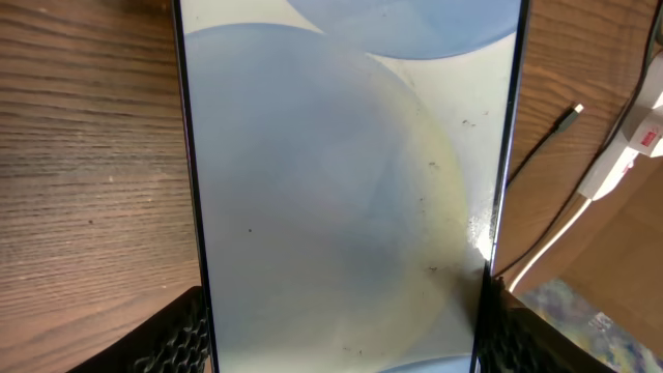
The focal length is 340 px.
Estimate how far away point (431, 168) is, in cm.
7.9
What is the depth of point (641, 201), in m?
0.674
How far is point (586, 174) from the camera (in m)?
0.458
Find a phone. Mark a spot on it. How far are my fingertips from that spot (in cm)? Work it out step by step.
Where the fingertips would meet: pixel (329, 306), depth: about 9.5 cm
Phone: pixel (350, 94), depth: about 7.3 cm
Forward = object depth - fingertip depth = 7.3 - 9.5 = -2.2 cm
Right of the fingertips: about 0.5 cm
Down from the fingertips: about -5.4 cm
Distance = sqrt(forward^2 + right^2 + down^2) = sqrt((-2.2)^2 + 0.5^2 + (-5.4)^2) = 5.9 cm
